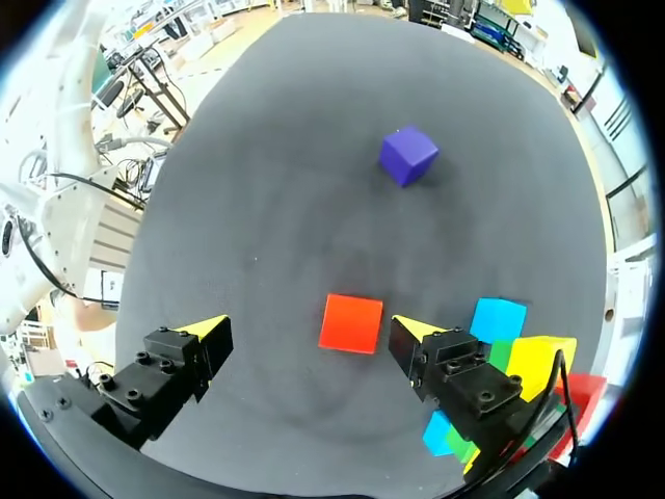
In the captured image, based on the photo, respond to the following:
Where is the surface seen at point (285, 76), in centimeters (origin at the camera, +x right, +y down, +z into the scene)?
(-3.9, -19.5, 20.2)

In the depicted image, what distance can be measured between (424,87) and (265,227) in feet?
0.752

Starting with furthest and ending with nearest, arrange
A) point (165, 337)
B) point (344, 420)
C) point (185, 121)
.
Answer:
point (185, 121) > point (344, 420) > point (165, 337)

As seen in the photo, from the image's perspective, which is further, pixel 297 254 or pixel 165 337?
pixel 297 254

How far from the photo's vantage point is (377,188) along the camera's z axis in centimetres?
15.6

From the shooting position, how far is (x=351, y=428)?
4.52 inches

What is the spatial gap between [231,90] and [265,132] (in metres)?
0.106

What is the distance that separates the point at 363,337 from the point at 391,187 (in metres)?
0.108

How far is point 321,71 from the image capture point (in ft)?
0.652

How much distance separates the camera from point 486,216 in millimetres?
142

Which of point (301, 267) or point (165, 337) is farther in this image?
point (301, 267)

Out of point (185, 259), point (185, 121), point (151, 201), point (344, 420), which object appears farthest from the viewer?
point (185, 121)

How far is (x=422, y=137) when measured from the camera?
0.426 ft

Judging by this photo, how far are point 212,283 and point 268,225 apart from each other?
0.062 metres

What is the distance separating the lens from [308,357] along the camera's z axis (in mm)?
132

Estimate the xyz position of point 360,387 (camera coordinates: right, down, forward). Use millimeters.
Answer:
(28, 98, 123)

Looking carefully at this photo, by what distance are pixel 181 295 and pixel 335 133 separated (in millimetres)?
187

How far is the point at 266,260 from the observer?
151 millimetres

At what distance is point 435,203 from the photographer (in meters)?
0.149

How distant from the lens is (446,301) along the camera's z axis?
13.1 centimetres

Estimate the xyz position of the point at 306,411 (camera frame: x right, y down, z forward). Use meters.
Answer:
(-0.009, 0.120, 0.122)

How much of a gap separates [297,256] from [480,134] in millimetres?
219

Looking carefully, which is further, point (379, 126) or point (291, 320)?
point (379, 126)
